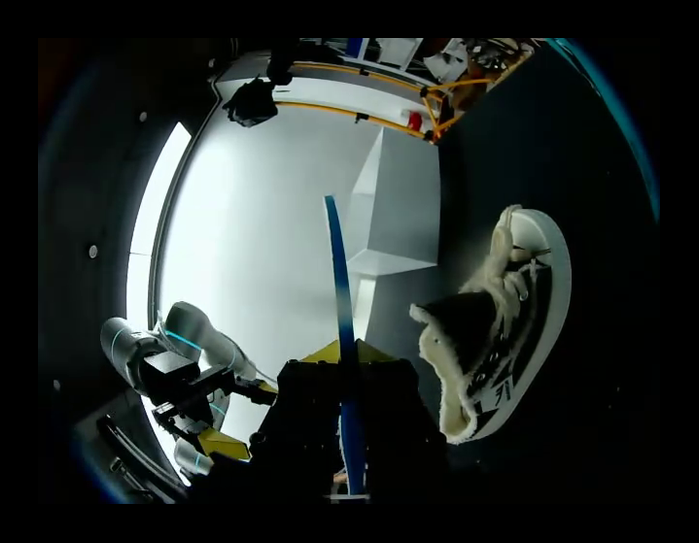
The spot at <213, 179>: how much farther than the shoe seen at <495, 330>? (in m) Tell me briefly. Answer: Looks like 1.313 m.
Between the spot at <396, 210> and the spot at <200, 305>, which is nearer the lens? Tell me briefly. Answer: The nearer one is the spot at <396, 210>.
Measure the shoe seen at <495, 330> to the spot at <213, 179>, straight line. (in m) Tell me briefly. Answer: approx 2.048 m
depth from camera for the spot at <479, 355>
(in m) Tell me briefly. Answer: About 0.113 m.
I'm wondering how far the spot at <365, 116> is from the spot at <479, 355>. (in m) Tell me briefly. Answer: They're about 1.407 m apart.
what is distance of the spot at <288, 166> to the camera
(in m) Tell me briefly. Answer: Around 1.538 m.
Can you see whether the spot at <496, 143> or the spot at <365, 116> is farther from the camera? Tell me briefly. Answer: That would be the spot at <365, 116>.
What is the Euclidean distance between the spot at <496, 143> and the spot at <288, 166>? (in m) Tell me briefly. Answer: Around 1.667 m.
